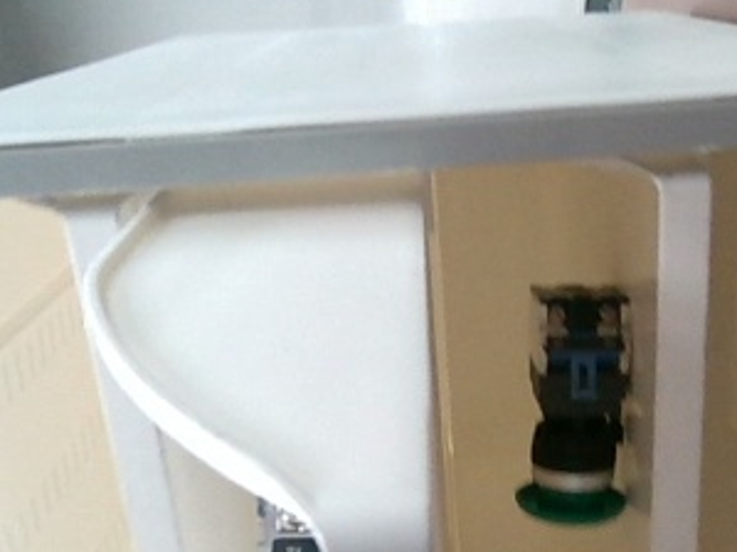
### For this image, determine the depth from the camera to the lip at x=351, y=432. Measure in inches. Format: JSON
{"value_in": 5.2}

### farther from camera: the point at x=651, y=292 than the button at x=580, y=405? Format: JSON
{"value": false}

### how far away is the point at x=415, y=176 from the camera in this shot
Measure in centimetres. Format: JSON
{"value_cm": 22.7}

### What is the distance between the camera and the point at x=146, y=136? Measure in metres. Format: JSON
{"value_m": 0.206}

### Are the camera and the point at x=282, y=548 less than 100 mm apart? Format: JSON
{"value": false}

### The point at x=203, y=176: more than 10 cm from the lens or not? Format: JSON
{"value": true}

